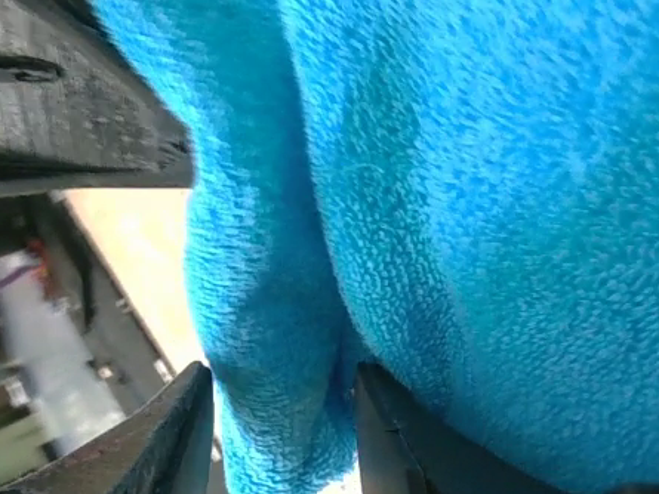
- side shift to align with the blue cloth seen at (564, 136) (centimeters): right: 3.8
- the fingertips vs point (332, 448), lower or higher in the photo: higher
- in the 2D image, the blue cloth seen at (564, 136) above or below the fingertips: above
